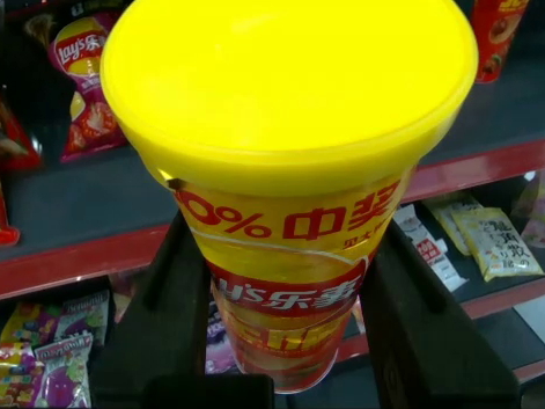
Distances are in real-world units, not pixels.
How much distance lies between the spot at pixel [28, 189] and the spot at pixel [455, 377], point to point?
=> Roughly 51.1 centimetres.
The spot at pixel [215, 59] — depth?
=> Roughly 6.0 centimetres.
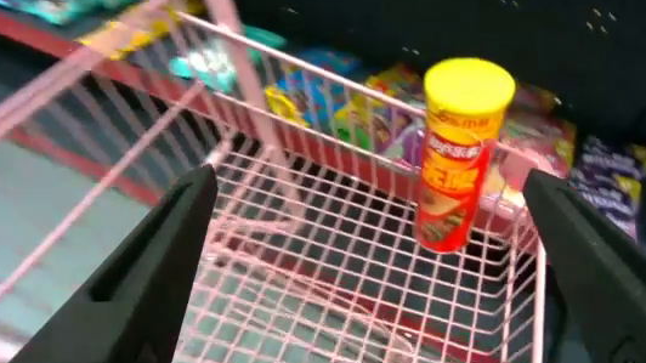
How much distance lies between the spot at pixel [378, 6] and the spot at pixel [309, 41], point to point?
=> Roughly 18.2 centimetres.
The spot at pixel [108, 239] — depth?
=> Roughly 113.6 centimetres.
